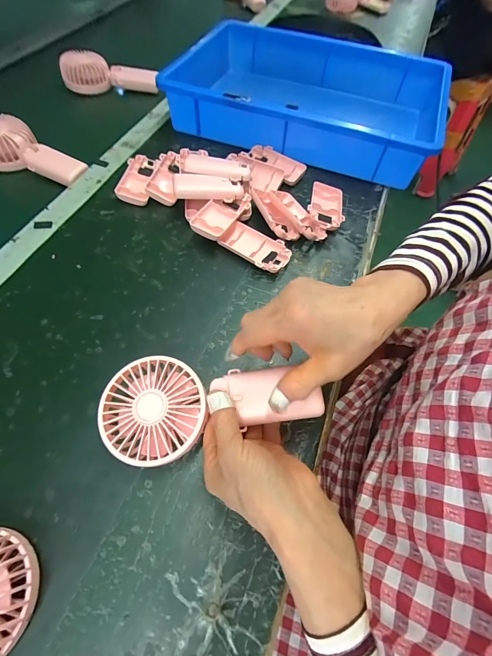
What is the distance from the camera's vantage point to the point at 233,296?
1.254 ft

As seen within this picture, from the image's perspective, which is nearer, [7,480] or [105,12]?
[7,480]

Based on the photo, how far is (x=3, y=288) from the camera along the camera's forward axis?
1.199 ft

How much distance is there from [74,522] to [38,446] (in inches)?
3.00

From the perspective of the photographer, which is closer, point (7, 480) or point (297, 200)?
point (7, 480)

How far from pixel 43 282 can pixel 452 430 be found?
0.423 metres

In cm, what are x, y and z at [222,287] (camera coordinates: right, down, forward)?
(-3.0, -5.0, 38.9)

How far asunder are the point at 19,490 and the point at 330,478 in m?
0.306

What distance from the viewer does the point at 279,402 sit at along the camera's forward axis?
0.761 feet

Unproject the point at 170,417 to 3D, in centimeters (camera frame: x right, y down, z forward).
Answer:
(-6.2, 7.3, 25.6)

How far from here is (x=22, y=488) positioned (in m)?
0.270

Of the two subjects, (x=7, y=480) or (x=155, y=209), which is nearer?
(x=7, y=480)

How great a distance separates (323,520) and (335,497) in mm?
158

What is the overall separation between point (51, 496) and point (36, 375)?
0.388 ft

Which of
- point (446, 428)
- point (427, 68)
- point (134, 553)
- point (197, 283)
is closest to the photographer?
point (446, 428)

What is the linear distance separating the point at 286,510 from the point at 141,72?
78.5 centimetres

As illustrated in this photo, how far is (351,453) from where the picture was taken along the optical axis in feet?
1.138

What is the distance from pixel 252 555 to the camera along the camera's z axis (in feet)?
0.837

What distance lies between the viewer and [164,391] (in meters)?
0.264

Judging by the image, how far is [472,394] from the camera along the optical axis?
18.1 centimetres

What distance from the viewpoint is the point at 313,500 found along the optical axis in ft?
0.719

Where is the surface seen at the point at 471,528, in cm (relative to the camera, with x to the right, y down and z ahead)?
(11.6, 10.3, 16.1)

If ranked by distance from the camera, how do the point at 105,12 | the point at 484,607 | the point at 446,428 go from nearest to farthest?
the point at 484,607 → the point at 446,428 → the point at 105,12
